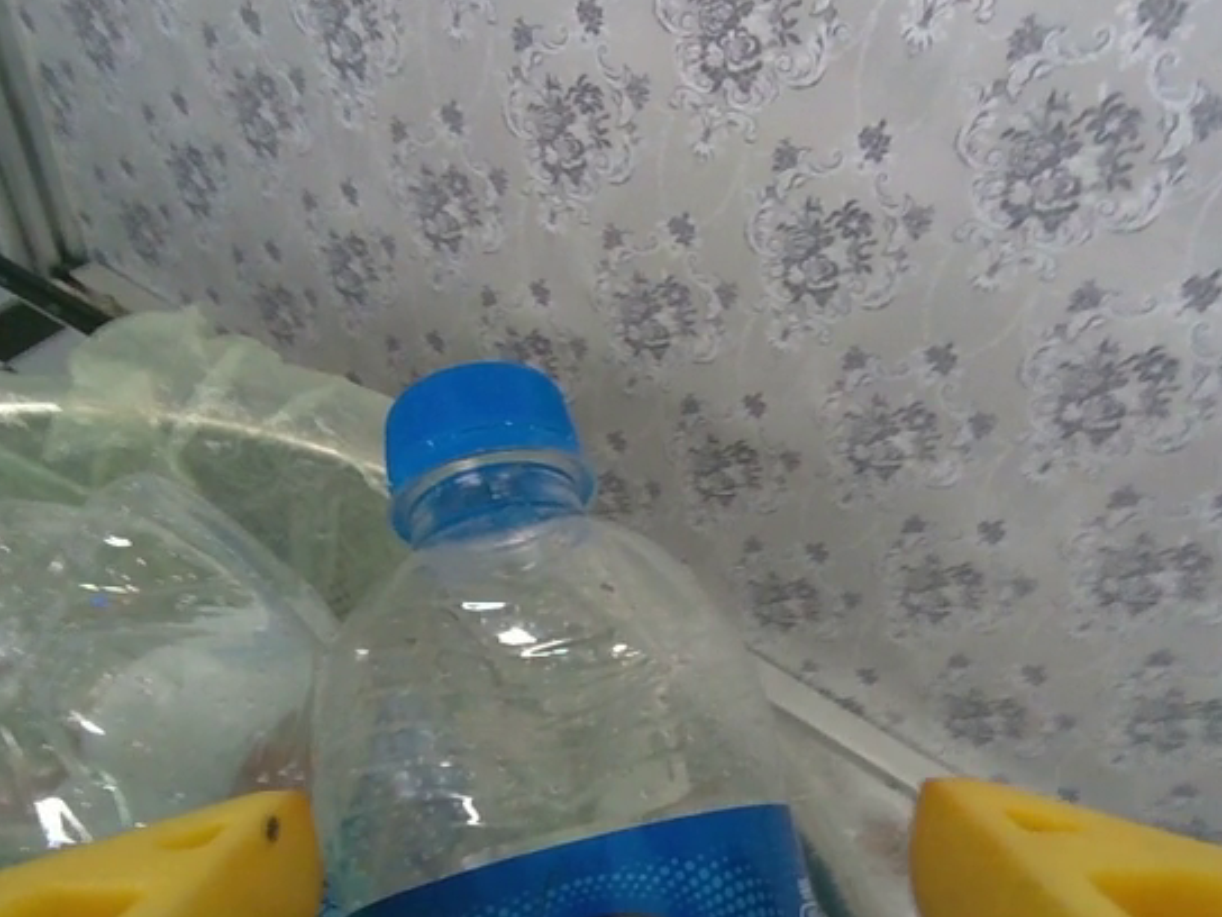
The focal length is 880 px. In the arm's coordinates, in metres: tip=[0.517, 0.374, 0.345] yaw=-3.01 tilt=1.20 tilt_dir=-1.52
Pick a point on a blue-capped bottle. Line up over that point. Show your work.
Blue-capped bottle: at (560, 841)
Going straight down, the gripper lands at: (615, 827)
Offset right in the image: about -0.006 m
Offset up in the image: about -0.003 m
Image right, in the arm's axes = (cos(yaw), sin(yaw)) = (cos(-3.01), sin(-3.01)) = (-0.991, -0.131)
Image up, in the arm's axes = (-sin(yaw), cos(yaw)) = (0.131, -0.991)
Move = offset right * image right + offset up * image up = -0.006 * (-0.991, -0.131) + (-0.003) * (0.131, -0.991) = (0.006, 0.004) m
Target = tip + move = (0.517, 0.374) + (0.006, 0.004) = (0.523, 0.378) m
Distance to move = sqrt(0.006^2 + 0.004^2) = 0.007 m
Already lined up (within 0.02 m)? 0.007 < 0.02, so yes
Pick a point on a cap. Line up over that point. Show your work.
Cap: at (495, 405)
Going straight down, the gripper lands at: (615, 827)
Offset right in the image: about -0.017 m
Offset up in the image: about 0.059 m
Image right, in the arm's axes = (cos(yaw), sin(yaw)) = (cos(-3.01), sin(-3.01)) = (-0.991, -0.131)
Image up, in the arm's axes = (-sin(yaw), cos(yaw)) = (0.131, -0.991)
Move = offset right * image right + offset up * image up = -0.017 * (-0.991, -0.131) + 0.059 * (0.131, -0.991) = (0.025, -0.056) m
Target = tip + move = (0.517, 0.374) + (0.025, -0.056) = (0.542, 0.318) m
Distance to move = sqrt(0.025^2 + (-0.056)^2) = 0.061 m
Already lined up (within 0.02 m)? 0.061 >= 0.02, so no
